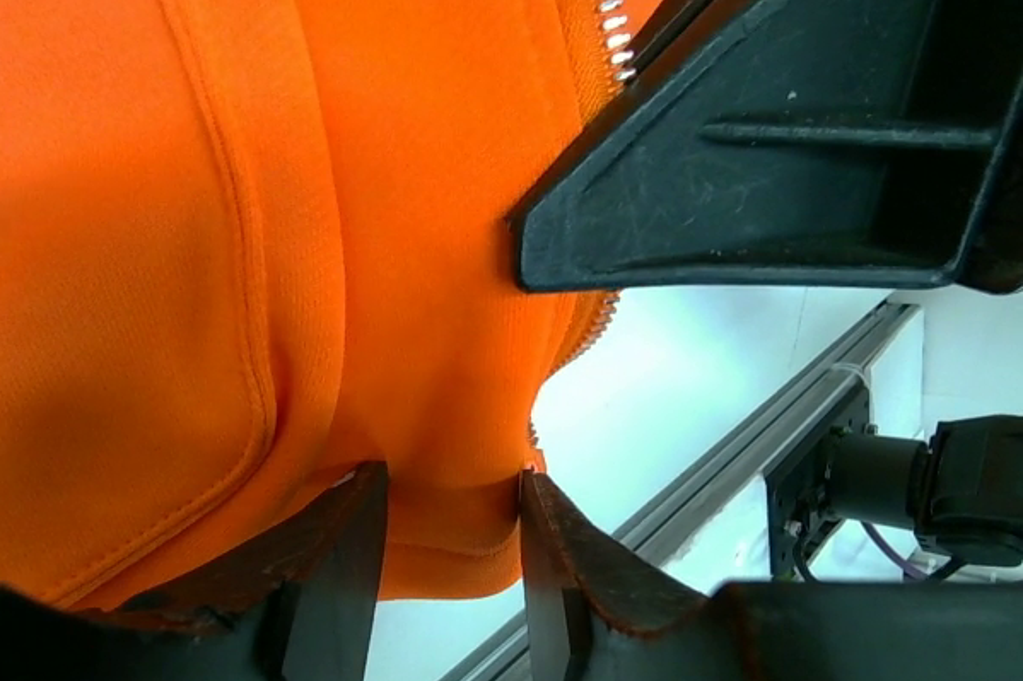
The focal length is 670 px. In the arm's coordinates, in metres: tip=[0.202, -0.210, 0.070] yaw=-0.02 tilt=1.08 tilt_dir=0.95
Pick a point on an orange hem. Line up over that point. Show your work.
Orange hem: pixel (443, 557)
Spot straight below the gripper: (449, 484)
Gap right in the image ≈ 0.000 m
Gap up in the image ≈ -0.017 m
Image right, in the arm's axes = (cos(yaw), sin(yaw)) = (cos(-0.02), sin(-0.02)) = (1.000, -0.020)
Image up, in the arm's axes = (-sin(yaw), cos(yaw)) = (0.020, 1.000)
Move = gap right × image right + gap up × image up = 0.000 × (1.000, -0.020) + (-0.017) × (0.020, 1.000) = (0.000, -0.017) m
Target = tip + move = (0.202, -0.210) + (0.000, -0.017) = (0.202, -0.227) m
Length of the move = √(0.000² + (-0.017)²) = 0.017 m
Lined up before the move (within 0.02 m)? 0.017 < 0.02, so yes
